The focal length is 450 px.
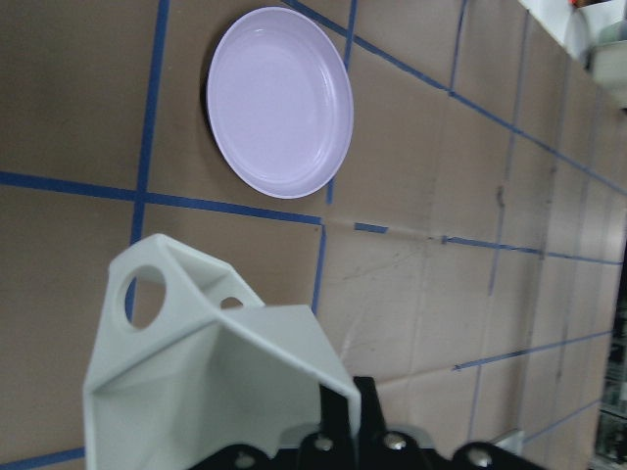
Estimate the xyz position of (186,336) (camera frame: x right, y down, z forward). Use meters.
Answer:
(-0.038, 0.029, 0.131)

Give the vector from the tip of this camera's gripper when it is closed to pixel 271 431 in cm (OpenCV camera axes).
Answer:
(-3.2, 2.8, 3.8)

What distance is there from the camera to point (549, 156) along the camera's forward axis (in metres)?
1.046

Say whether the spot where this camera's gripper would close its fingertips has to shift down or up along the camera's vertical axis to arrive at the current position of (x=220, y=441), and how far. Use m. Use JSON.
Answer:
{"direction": "down", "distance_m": 0.029}

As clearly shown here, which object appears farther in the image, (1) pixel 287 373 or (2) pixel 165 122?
(2) pixel 165 122

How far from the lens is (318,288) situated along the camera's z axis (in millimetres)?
589

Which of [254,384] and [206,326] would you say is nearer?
[206,326]

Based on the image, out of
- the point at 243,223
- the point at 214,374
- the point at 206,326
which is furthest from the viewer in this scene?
the point at 243,223

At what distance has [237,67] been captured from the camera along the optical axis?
1.520 feet

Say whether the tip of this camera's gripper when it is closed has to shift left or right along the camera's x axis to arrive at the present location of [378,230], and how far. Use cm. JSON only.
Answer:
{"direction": "right", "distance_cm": 7.7}

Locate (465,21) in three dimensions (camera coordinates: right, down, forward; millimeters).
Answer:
(244, -352, 745)

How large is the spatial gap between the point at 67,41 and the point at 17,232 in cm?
15.7

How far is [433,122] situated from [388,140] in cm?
11.5

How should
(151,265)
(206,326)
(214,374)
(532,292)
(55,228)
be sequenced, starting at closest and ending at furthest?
(206,326) < (151,265) < (214,374) < (55,228) < (532,292)

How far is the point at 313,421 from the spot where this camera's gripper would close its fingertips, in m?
0.049

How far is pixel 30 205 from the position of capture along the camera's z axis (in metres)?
0.359

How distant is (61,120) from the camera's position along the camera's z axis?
0.367 metres

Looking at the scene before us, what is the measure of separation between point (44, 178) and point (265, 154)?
0.710 feet

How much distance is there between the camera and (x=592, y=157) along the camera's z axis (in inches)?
49.06

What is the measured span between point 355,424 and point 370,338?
566mm

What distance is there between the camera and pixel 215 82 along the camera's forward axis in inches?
17.46

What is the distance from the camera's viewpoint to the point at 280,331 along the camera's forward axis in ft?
0.504

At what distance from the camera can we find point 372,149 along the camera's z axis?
24.74 inches

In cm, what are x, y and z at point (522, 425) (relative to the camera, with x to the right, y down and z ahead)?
(51.4, 48.0, 113.4)

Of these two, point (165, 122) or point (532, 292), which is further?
point (532, 292)

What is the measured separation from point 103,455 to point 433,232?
0.671m

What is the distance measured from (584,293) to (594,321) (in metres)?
0.176
